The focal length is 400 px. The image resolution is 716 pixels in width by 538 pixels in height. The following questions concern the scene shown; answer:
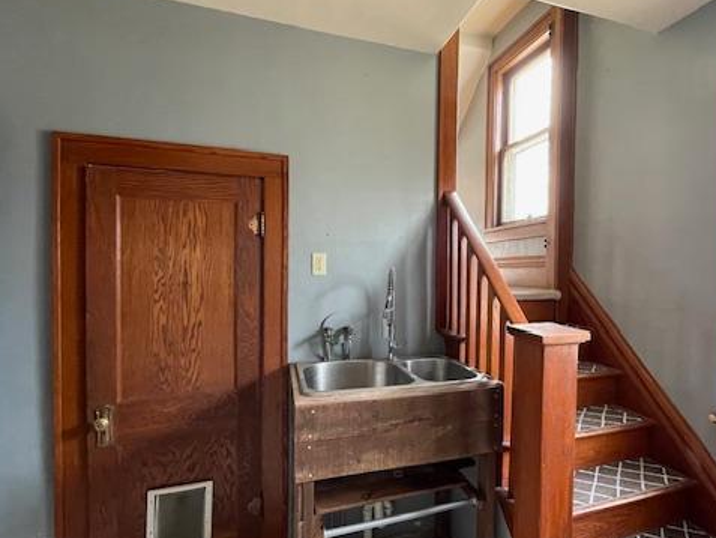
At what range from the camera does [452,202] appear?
2044 mm

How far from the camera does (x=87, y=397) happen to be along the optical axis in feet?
5.74

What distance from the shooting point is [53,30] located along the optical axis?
1.74 metres

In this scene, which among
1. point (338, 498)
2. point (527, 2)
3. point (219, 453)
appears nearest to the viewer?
point (338, 498)

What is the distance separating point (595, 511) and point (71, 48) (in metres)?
2.75

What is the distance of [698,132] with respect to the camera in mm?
1606

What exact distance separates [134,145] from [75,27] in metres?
0.51

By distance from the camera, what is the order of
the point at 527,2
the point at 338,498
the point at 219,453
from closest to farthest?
the point at 338,498
the point at 219,453
the point at 527,2

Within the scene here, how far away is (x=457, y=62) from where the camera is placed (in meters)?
2.13

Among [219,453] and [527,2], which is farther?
[527,2]

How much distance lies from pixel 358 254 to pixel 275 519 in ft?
4.33

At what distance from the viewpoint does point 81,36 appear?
176cm

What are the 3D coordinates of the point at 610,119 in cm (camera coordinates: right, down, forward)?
(142, -83, 210)

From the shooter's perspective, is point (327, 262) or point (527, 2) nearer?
point (327, 262)

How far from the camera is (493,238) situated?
10.3ft

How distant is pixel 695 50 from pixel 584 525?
6.69 ft

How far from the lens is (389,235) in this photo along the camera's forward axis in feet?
6.86

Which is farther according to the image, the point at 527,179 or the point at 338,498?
the point at 527,179

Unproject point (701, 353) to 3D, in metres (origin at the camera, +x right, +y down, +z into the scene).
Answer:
(1.49, 0.37, 1.58)

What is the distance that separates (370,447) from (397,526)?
0.94m

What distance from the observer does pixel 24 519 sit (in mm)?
1713

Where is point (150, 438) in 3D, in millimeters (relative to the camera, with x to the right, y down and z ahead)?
(-877, 729, 1808)

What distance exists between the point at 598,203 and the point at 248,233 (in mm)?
1925
